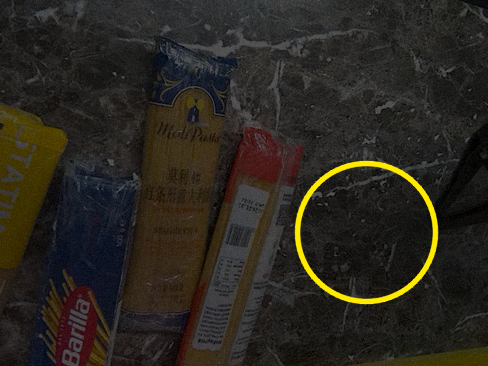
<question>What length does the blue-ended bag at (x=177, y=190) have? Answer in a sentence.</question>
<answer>The longest visible dimension of the blue-ended bag at (x=177, y=190) is 10.2 in.</answer>
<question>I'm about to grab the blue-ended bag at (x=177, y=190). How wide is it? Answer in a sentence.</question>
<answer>Measured across, the blue-ended bag at (x=177, y=190) comes to 2.8 in.</answer>
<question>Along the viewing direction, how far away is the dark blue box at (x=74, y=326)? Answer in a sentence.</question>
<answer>The dark blue box at (x=74, y=326) is at a depth of 12.8 in.</answer>
